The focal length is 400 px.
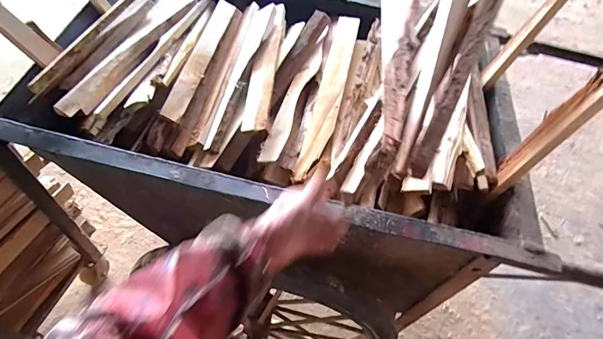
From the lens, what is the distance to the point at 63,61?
2.522ft

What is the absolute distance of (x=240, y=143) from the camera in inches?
33.99

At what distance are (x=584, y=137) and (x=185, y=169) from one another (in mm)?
1964

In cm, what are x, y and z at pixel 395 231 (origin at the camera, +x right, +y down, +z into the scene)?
(16.0, 10.9, 70.1)

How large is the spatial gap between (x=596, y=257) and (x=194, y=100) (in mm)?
1607

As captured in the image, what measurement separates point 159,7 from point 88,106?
14.98 inches

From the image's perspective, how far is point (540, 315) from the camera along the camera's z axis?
144.6cm

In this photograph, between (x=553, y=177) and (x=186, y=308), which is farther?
(x=553, y=177)

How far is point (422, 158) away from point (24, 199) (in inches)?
39.37

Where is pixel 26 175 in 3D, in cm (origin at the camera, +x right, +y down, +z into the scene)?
(-70.9, 1.6, 95.8)

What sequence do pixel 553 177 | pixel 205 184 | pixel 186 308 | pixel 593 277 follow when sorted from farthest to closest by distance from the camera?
pixel 553 177
pixel 593 277
pixel 205 184
pixel 186 308

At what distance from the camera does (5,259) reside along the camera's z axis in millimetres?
975

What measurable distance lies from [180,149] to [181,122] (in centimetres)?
6.0

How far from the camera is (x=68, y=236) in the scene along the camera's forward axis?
45.89 inches

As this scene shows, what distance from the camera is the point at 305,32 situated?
3.298 feet

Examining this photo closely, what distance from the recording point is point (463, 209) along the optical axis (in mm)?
916

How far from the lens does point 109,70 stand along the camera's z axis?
2.734 feet

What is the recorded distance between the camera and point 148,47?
898 mm

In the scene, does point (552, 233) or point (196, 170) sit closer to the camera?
point (196, 170)

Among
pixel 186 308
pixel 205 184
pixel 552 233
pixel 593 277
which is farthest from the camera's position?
pixel 552 233

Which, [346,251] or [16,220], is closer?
[346,251]

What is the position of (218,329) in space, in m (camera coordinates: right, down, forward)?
(-0.081, 0.156, 0.372)

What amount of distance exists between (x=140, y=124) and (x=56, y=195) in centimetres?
49.9
